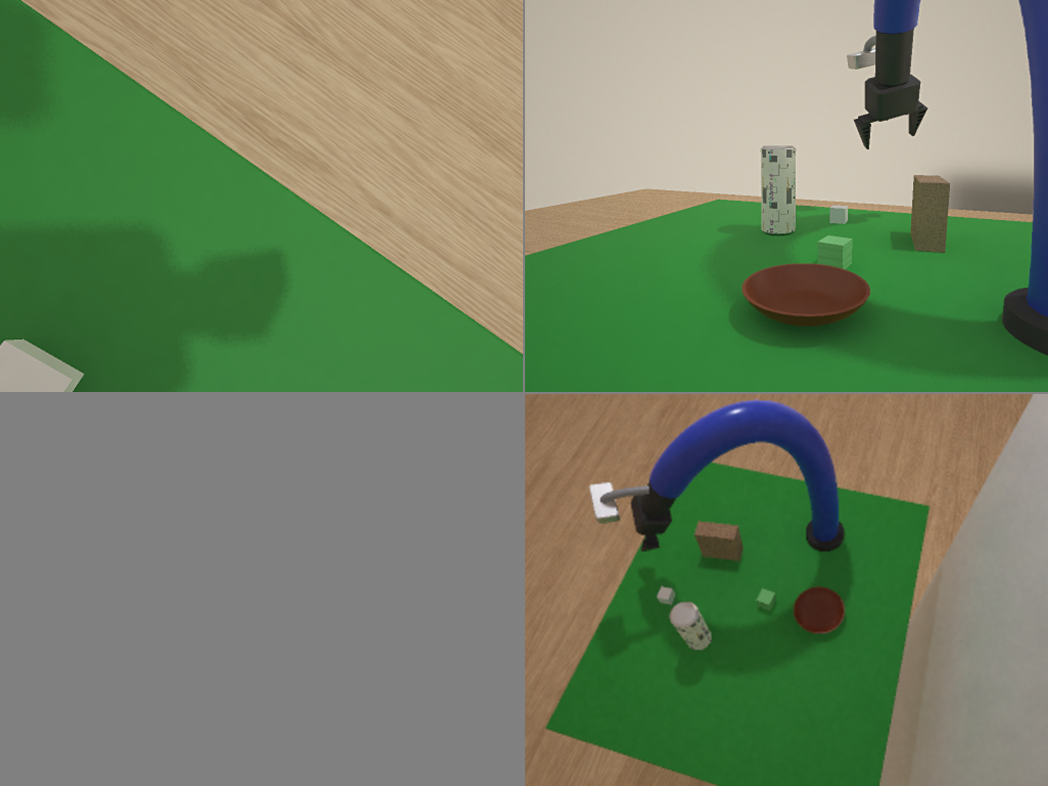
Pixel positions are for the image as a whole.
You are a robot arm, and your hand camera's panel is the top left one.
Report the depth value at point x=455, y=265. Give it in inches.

Approx. 42.5 in

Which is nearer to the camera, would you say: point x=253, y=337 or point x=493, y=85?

Point x=253, y=337

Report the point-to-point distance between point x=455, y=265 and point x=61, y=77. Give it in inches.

Approx. 36.8 in

